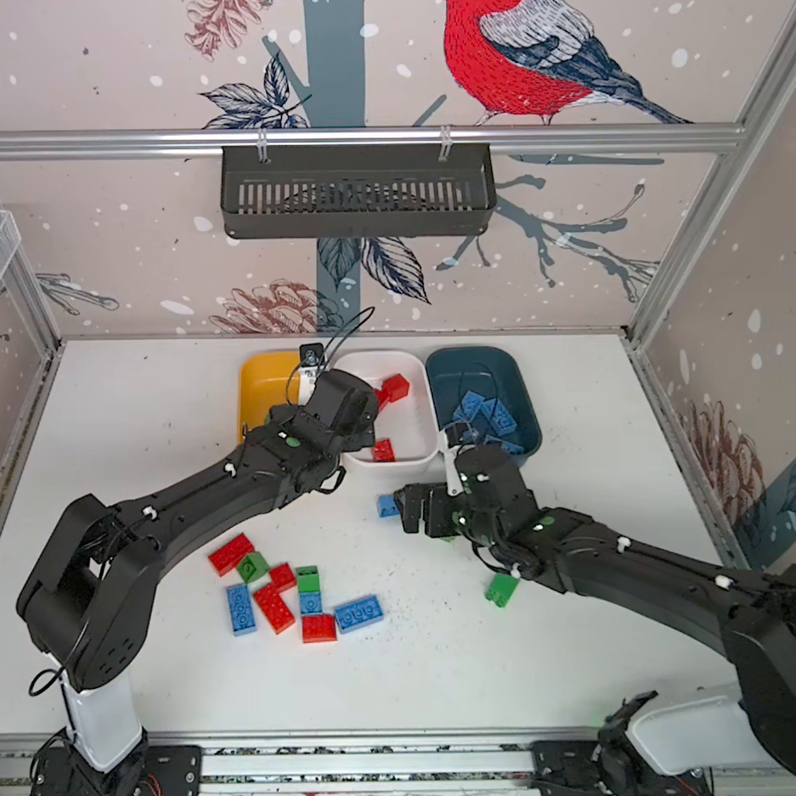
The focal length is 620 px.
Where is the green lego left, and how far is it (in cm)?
(253, 566), 89.8 cm
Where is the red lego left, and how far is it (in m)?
(226, 559), 0.912 m
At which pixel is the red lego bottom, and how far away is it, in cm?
(320, 629), 85.3 cm
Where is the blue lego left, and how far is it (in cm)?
(242, 612), 87.0 cm
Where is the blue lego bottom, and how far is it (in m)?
(363, 612), 0.861 m
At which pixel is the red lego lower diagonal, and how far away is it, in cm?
(269, 601), 87.0 cm
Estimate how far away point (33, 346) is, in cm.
124.4
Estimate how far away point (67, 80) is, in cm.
89.9
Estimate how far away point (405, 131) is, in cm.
94.6
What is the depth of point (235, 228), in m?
0.931
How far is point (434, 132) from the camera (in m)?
0.941
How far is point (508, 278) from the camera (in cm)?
119.4
